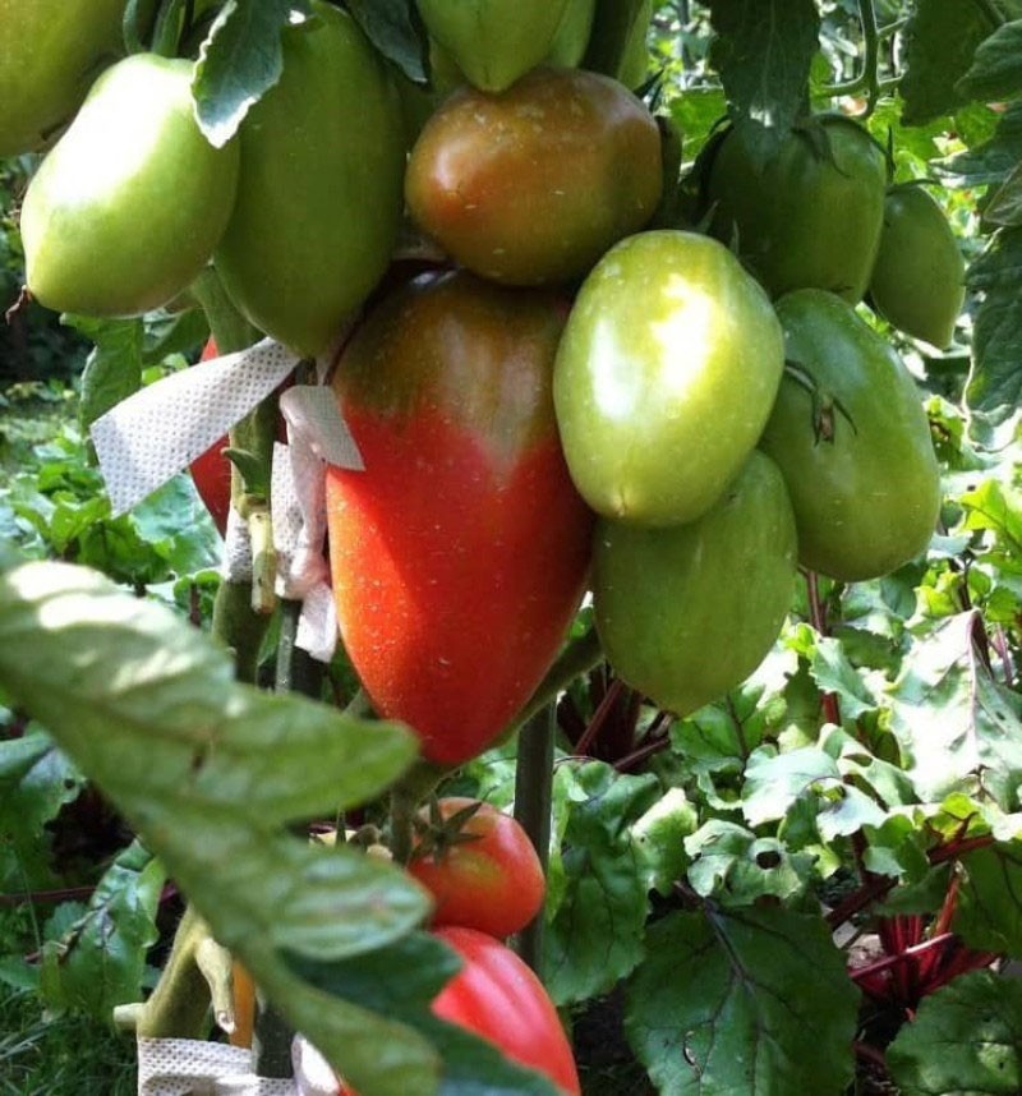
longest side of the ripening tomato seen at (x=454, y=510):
12.2 cm
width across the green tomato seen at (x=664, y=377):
5.0 cm
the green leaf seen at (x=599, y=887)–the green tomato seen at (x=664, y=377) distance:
57.8 cm
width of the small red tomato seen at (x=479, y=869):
4.4 cm
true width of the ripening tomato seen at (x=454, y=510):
6.5 cm
